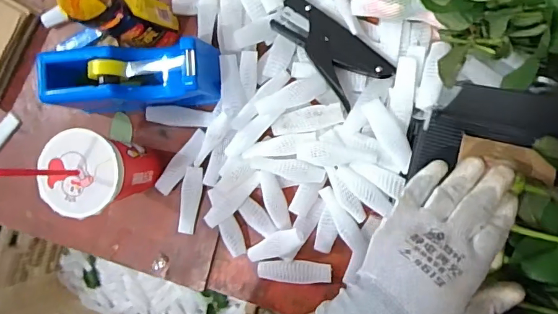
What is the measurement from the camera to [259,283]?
575 mm

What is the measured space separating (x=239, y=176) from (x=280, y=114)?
0.293 feet

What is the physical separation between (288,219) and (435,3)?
297 millimetres

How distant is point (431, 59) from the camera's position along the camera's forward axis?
49.5 centimetres

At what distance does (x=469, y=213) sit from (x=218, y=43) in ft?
1.17

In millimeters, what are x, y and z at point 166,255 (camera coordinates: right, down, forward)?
(-148, 129, 593)

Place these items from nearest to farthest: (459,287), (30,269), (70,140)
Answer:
(459,287)
(70,140)
(30,269)

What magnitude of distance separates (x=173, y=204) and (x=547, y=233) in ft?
1.36

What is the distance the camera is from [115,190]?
0.45m

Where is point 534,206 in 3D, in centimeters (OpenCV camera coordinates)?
(22.0, 4.2, 38.5)

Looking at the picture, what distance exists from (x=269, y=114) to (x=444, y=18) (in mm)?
219

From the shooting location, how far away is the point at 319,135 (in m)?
0.52

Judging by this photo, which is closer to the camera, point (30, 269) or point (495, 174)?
point (495, 174)

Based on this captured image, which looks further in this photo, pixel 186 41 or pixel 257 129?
pixel 257 129

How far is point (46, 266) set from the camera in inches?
55.56

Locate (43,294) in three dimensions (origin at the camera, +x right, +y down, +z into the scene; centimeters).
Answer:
(-72.3, 42.1, 138.8)

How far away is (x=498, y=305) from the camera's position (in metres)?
0.34

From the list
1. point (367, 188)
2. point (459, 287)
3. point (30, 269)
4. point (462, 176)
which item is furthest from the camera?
point (30, 269)

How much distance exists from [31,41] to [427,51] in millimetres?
526

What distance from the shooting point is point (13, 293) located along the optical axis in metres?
1.30

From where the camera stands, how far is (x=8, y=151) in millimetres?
629

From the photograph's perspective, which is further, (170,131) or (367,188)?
(170,131)

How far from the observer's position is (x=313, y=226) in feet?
1.78
